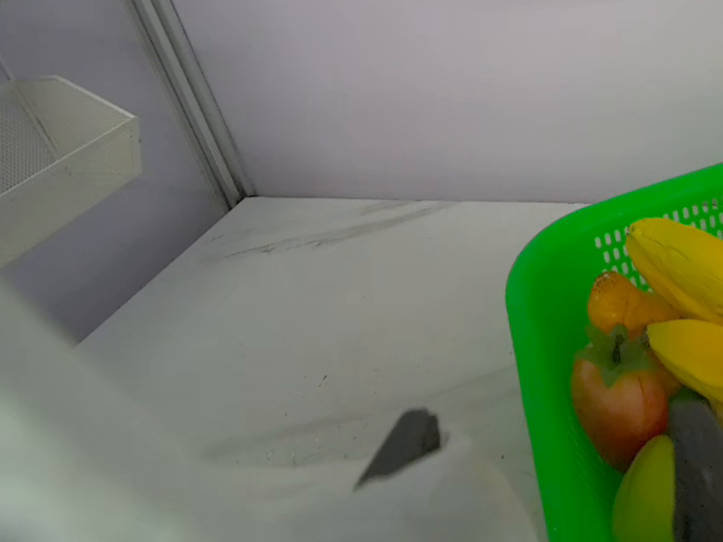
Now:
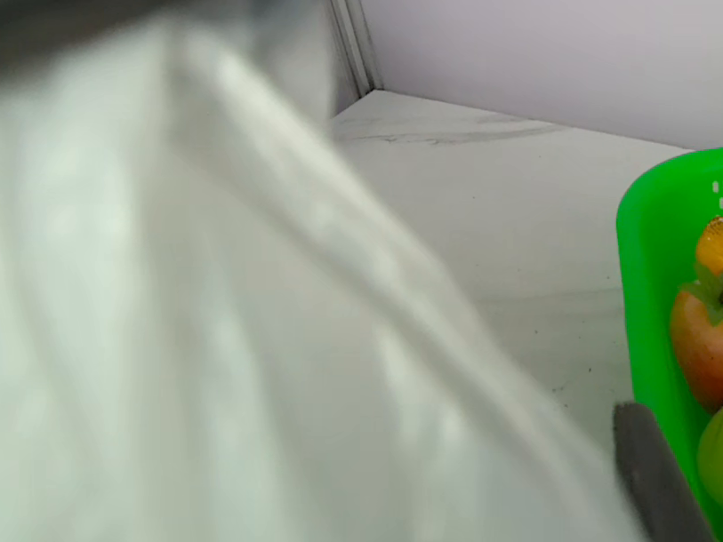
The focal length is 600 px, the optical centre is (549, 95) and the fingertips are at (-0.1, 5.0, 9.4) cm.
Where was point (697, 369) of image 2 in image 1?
[601, 433]
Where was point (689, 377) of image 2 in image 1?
[596, 442]
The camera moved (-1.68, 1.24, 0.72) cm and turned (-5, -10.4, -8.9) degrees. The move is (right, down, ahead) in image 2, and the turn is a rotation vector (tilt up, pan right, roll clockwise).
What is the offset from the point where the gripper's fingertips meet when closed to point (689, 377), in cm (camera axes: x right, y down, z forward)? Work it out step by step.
Match in image 1: (596, 442)
Lens distortion: small, but non-square pixels can throw off triangulation
Estimated depth ≈ 31.8 cm
Right of the camera ≈ 7.5 cm
Down from the camera ≈ 14.0 cm
From the fingertips = (right, down, depth) - fingertips = (7.5, 14.0, 31.8) - (-0.1, 5.0, 9.4) = (7.6, 9.0, 22.4) cm
Between the fingers? no
